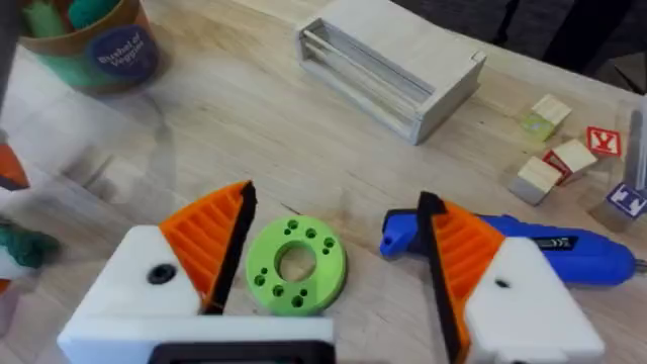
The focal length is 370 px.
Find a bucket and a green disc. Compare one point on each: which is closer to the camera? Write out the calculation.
Bucket: pixel (102, 57), depth ≈ 39.9 cm
Green disc: pixel (293, 298), depth ≈ 31.1 cm
Compare the depths: 31.1 < 39.9
Answer: green disc
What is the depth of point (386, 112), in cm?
41.2
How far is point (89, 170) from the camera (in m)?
0.41
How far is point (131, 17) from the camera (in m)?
0.41
